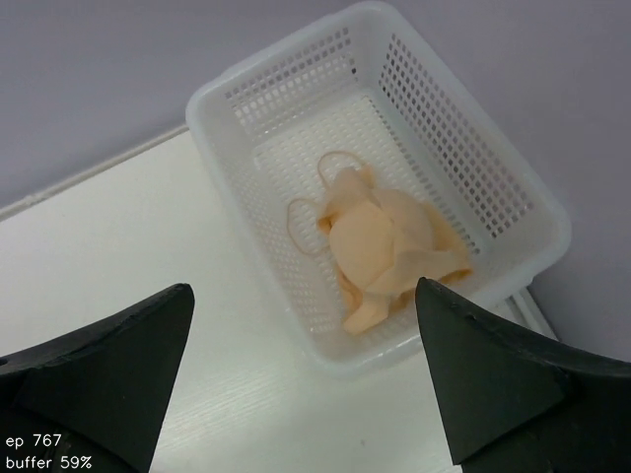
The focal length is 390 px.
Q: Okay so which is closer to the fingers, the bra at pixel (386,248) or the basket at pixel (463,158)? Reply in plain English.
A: closer: the bra
